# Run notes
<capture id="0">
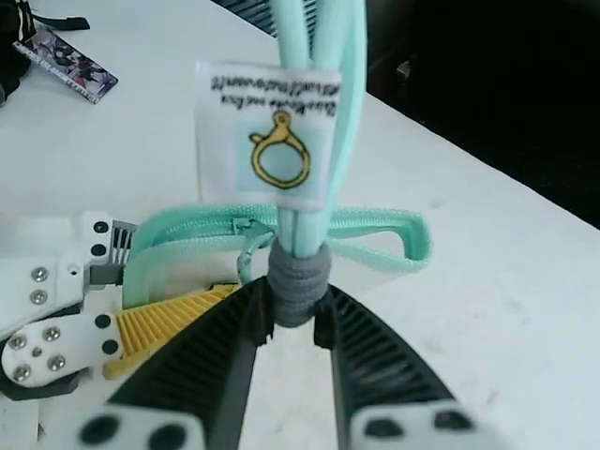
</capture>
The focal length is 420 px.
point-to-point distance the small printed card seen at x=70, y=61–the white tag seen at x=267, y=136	47.6 cm
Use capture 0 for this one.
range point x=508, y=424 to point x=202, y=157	35.7 cm
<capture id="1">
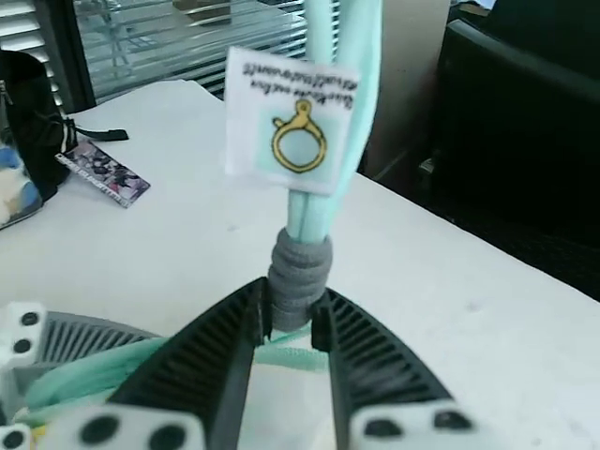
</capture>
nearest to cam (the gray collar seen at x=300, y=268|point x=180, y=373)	point x=180, y=373
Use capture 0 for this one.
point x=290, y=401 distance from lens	32.8 cm
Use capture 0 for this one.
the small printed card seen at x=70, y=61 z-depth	46.4 cm
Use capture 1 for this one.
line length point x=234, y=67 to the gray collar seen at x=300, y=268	5.7 cm
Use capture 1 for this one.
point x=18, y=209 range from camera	44.5 cm
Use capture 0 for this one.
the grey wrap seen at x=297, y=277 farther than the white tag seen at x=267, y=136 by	2.8 cm
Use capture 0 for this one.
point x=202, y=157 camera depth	9.7 cm
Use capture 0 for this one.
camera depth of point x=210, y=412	8.0 cm
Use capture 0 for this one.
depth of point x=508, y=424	34.5 cm
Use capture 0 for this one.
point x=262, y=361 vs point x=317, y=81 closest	point x=317, y=81
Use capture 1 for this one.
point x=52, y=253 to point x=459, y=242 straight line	44.6 cm
